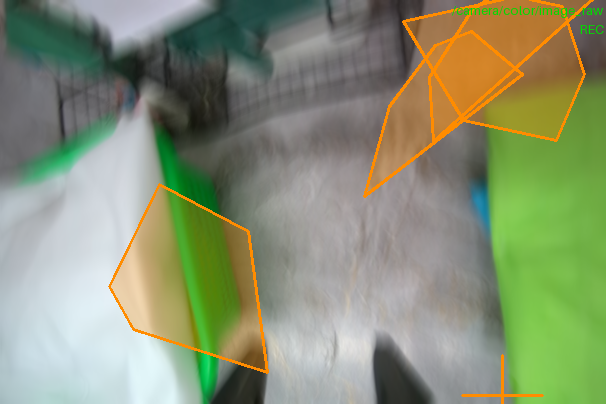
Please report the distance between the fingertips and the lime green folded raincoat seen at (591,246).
19.8 centimeters
